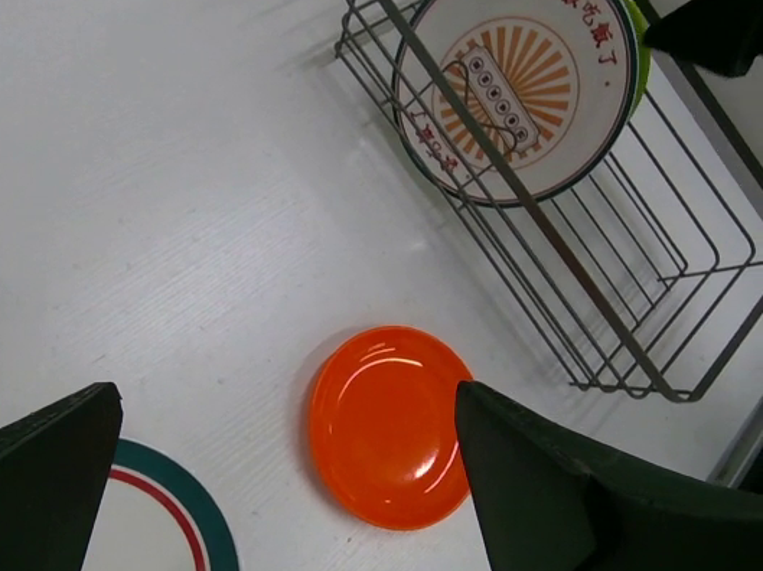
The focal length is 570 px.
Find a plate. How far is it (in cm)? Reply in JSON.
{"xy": [382, 439], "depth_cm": 42.3}
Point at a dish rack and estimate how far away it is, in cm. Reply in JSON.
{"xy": [629, 273], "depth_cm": 55.2}
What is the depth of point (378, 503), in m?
0.408
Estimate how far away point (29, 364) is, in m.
0.354
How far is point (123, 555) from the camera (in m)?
0.346
